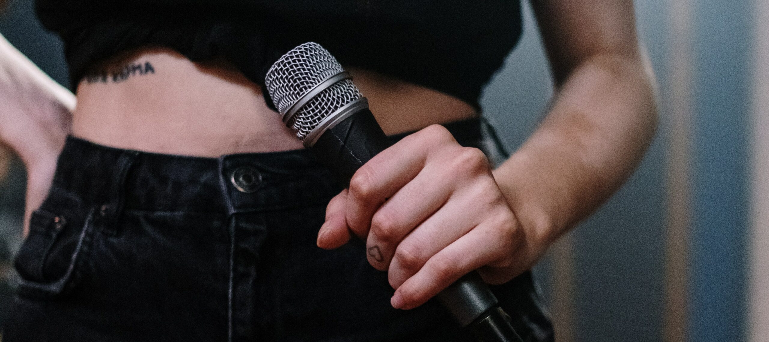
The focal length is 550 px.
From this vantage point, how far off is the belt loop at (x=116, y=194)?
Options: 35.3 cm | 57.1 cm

35.3 cm

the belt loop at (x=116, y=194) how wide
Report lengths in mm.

10 mm

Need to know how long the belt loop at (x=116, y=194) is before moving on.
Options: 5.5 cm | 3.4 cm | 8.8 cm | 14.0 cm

5.5 cm

